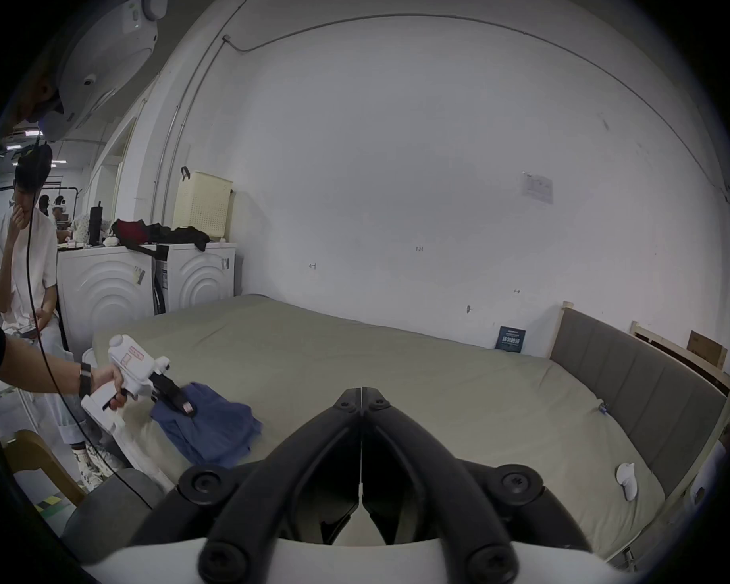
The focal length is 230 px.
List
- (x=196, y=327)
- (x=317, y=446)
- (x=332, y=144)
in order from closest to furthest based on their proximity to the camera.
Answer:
1. (x=317, y=446)
2. (x=196, y=327)
3. (x=332, y=144)

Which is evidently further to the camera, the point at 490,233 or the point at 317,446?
the point at 490,233

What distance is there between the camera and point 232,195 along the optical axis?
1529 millimetres

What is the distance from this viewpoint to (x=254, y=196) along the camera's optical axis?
1.470m

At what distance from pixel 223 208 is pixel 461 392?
6.077ft

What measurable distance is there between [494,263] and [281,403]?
1.207m

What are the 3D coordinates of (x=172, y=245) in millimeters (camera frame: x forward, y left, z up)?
(904, 1035, 253)

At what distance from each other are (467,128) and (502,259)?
2.696 feet

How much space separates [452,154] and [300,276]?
4.008 ft

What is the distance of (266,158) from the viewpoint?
4.607ft

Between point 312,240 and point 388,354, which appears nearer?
point 388,354

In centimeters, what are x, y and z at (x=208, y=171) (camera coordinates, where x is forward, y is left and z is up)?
(159.3, 147.1, 114.8)

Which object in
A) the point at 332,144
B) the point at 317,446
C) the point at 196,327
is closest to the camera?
the point at 317,446

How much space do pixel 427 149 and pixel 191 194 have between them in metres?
1.522

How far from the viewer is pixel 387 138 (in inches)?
46.26

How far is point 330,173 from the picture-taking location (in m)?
1.296

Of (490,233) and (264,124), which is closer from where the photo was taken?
(490,233)

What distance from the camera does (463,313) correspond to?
120.3 centimetres

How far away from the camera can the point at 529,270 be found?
106.6 cm

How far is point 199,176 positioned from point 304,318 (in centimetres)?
121.7

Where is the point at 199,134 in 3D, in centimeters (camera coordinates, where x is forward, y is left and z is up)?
(142.7, 159.3, 154.4)

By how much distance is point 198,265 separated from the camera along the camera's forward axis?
1.120 m

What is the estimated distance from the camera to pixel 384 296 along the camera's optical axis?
4.291ft
